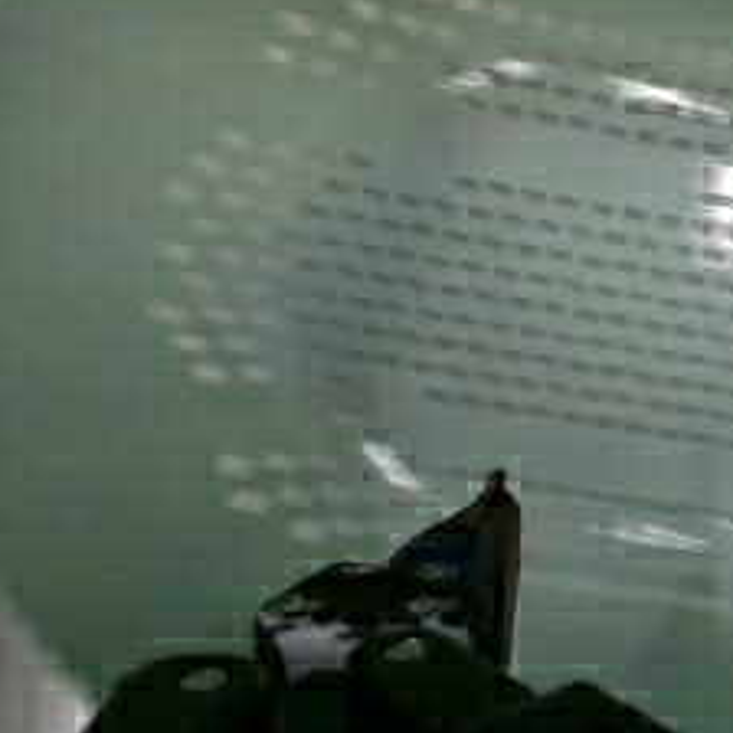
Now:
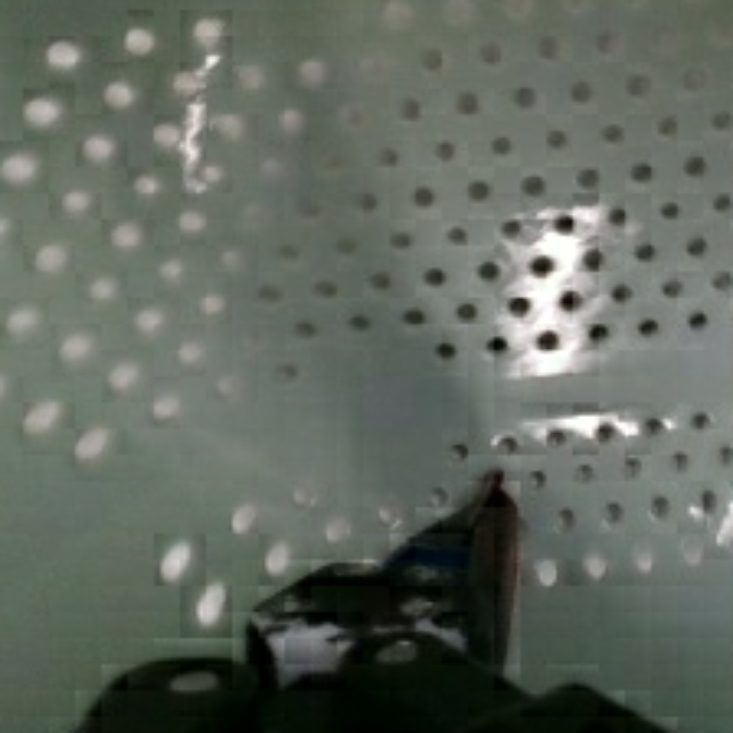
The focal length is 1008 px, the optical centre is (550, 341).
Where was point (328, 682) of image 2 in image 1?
on the gripper
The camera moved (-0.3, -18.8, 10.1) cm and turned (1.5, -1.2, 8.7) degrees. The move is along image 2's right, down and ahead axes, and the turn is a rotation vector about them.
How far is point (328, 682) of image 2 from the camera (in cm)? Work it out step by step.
Same point in image 1: it moves with the camera, so can't triangulate
Depth: about 10.5 cm
